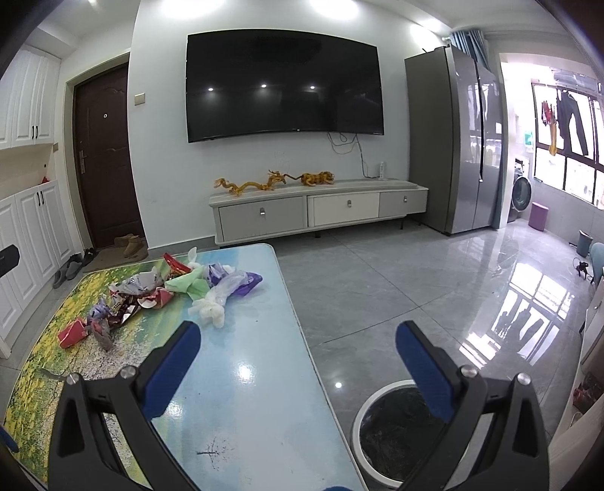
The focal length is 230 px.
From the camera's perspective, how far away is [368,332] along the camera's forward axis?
880mm

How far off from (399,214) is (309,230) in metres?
0.814

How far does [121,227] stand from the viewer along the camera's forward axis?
1.884 metres

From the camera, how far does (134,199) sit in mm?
1836

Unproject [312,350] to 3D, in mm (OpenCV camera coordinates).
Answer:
(49, 360, 820)

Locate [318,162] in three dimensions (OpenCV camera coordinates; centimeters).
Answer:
(15.4, -71.7, 170.7)

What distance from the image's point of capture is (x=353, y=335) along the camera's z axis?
875 mm

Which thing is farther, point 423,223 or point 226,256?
point 423,223

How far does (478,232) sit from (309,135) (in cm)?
186.5

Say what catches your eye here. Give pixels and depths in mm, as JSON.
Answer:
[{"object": "tall grey fridge", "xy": [453, 144], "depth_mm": 1406}, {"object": "white plastic wad", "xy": [215, 306], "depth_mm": 317}, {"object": "round white trash bin", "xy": [393, 427], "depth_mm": 427}]

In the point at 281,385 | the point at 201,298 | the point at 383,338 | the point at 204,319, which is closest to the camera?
the point at 281,385

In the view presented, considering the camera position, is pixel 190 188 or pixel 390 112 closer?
pixel 190 188

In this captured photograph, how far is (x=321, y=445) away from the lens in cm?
16.2

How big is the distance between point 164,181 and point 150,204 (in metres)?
0.209

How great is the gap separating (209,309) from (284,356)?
12.8cm

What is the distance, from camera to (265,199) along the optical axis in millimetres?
1417

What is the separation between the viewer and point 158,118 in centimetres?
119.2

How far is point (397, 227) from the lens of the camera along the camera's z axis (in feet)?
6.294
